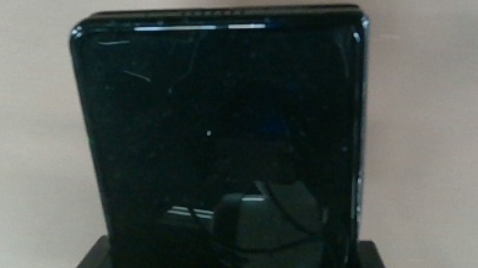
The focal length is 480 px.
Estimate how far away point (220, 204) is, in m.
0.125
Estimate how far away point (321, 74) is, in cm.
11.0
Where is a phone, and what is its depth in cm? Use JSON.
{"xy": [224, 114], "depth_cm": 11.5}
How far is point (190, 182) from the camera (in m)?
0.123
